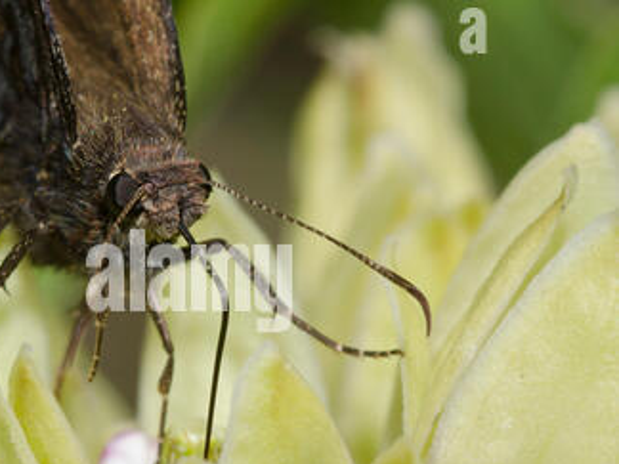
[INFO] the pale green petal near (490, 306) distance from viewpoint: 0.074 m
